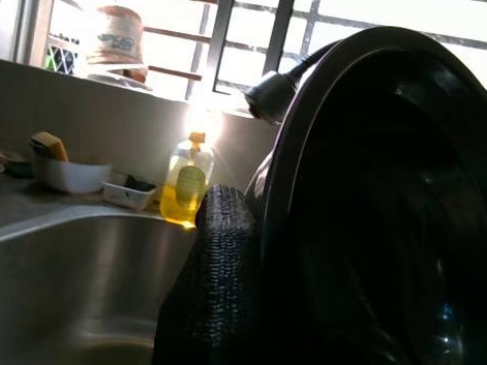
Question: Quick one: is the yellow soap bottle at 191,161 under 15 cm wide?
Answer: yes

